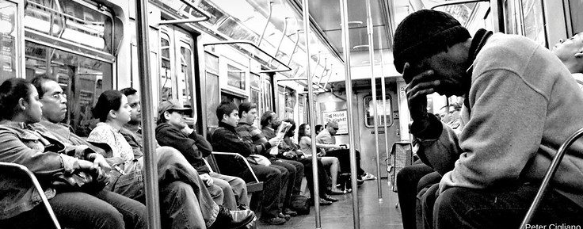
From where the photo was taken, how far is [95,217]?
2202 mm

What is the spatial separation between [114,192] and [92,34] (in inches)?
63.4

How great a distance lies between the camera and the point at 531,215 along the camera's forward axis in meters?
1.09

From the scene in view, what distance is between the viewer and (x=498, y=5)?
5.23m

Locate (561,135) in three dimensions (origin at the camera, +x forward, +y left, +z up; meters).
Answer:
(1.18, -0.61, -0.05)

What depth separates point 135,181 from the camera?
2805 mm

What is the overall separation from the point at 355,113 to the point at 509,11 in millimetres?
8526

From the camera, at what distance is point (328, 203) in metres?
6.44

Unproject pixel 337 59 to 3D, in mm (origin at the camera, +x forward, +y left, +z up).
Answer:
(11730, -1020, 1224)

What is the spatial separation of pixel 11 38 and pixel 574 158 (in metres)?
2.91

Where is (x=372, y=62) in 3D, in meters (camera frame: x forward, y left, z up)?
(5.35, -0.83, 0.53)

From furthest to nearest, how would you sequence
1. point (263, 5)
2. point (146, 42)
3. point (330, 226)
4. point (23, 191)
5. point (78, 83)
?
point (263, 5), point (330, 226), point (78, 83), point (23, 191), point (146, 42)

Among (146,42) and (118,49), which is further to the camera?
(118,49)

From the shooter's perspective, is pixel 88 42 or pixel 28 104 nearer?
pixel 28 104

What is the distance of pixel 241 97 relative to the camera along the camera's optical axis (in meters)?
7.27

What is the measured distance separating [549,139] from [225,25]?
18.7 feet

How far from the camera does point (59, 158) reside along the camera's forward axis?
219 centimetres

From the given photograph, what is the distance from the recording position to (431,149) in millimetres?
1550

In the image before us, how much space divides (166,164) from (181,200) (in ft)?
0.74

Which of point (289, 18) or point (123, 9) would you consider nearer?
point (123, 9)

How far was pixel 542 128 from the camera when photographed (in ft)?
3.80

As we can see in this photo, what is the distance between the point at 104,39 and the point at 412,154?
10.1 feet

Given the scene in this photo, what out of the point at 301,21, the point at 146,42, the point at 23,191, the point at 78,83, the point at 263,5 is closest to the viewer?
the point at 146,42
